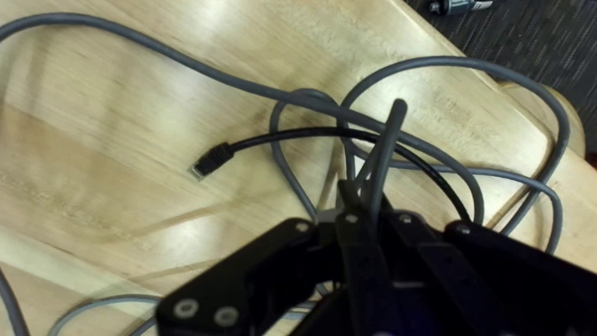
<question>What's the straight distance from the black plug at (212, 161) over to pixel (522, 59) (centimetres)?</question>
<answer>144.1 centimetres</answer>
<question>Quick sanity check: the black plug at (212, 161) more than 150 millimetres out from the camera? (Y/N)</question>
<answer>Y</answer>
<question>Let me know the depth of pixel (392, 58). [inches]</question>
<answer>8.8 inches</answer>
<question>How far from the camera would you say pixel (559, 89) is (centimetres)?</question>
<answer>132.8 centimetres</answer>
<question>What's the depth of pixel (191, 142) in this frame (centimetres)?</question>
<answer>22.4 centimetres</answer>
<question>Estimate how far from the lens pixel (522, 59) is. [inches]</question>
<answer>50.4 inches</answer>
